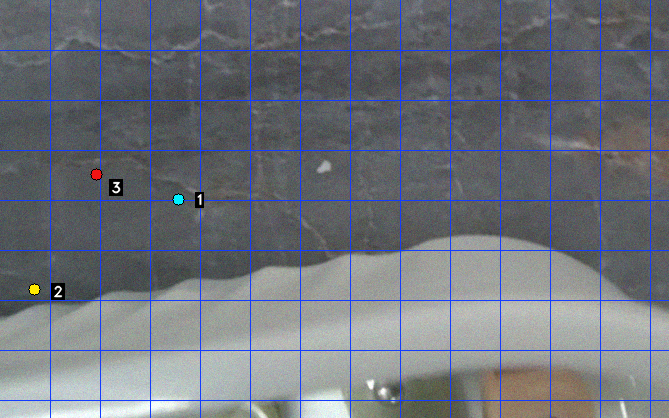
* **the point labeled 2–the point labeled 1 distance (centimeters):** 4
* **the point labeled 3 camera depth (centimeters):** 13
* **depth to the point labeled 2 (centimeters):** 14
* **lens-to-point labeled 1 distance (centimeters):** 13
